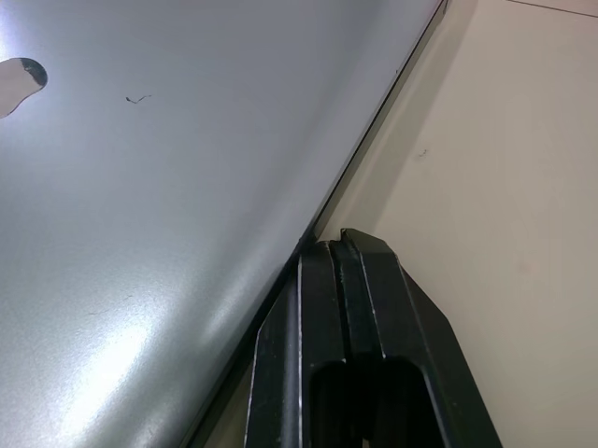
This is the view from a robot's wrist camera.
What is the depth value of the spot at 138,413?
Depth: 68 millimeters.

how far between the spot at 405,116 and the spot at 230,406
Roughly 99 millimeters.

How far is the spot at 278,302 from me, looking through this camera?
Around 68 millimeters.

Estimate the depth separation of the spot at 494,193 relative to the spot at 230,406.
It's 35 millimeters farther away.

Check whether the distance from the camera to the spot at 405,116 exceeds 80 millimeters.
yes

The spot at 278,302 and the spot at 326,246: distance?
Somewhere around 19 millimeters.

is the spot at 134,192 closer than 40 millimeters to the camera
no

